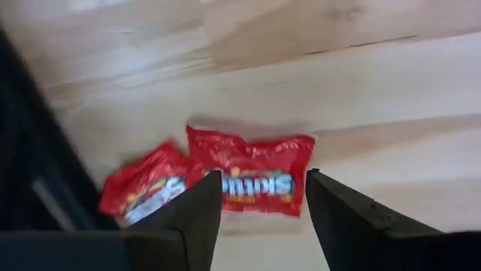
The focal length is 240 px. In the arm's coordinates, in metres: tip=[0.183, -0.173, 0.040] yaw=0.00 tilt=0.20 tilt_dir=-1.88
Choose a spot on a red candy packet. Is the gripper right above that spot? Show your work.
Red candy packet: at (263, 165)
Going straight down, the gripper lands at: (264, 128)
Gap right in the picture ≈ 0.001 m
Gap up in the picture ≈ -0.020 m
Picture right, in the arm's axes = (cos(yaw), sin(yaw)) = (cos(0.00), sin(0.00)) = (1.000, 0.000)
Picture up, in the arm's axes = (-sin(yaw), cos(yaw)) = (0.000, 1.000)
Move = gap right × picture right + gap up × picture up = 0.001 × (1.000, 0.000) + (-0.020) × (0.000, 1.000) = (0.001, -0.020) m
Goal = tip + move = (0.183, -0.173) + (0.001, -0.020) = (0.184, -0.193) m
Distance to move = √(0.001² + (-0.020)²) = 0.02002 m
Lined up (within 0.02 m)? 0.02002 ≥ 0.02, so no
